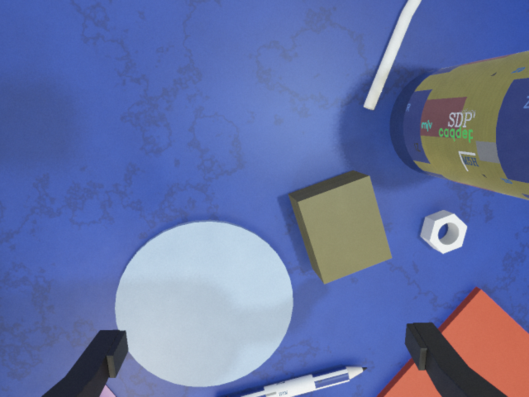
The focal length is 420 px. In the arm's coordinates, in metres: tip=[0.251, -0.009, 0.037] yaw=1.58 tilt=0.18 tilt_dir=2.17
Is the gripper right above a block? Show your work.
Block: pixel (340, 225)
Going straight down, the gripper lands at: (248, 279)
Gap right in the picture ≈ 0.043 m
Gap up in the picture ≈ 0.031 m
Picture right, in the arm's axes = (cos(yaw), sin(yaw)) = (cos(1.58), sin(1.58)) = (-0.009, 1.000)
Picture up, in the arm's axes = (-sin(yaw), cos(yaw)) = (-1.000, -0.009)
Move = gap right × picture right + gap up × picture up = 0.043 × (-0.009, 1.000) + 0.031 × (-1.000, -0.009) = (-0.031, 0.043) m
Target = tip + move = (0.251, -0.009) + (-0.031, 0.043) = (0.220, 0.034) m
Distance to move = √((-0.031)² + 0.043²) = 0.053 m
Lined up (within 0.02 m)? 0.053 ≥ 0.02, so no
